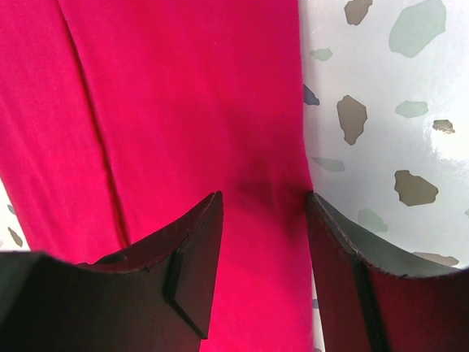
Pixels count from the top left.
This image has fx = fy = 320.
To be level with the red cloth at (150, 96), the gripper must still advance 4.3 cm.
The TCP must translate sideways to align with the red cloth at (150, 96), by 5.6 cm left.
